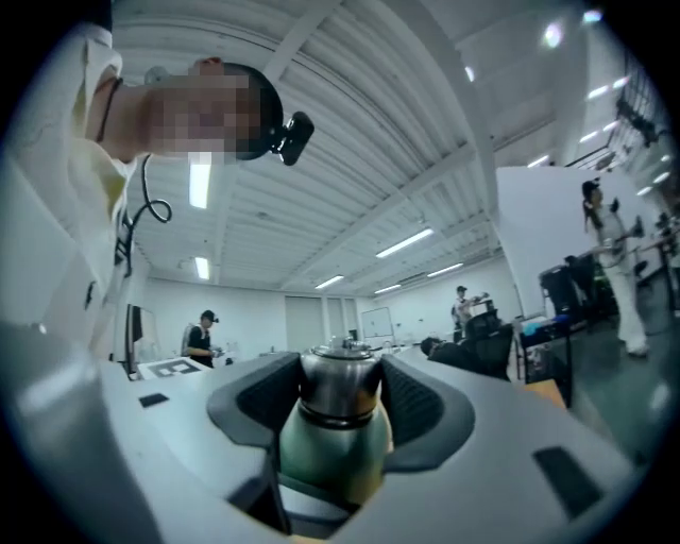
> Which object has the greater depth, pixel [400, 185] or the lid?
Pixel [400, 185]
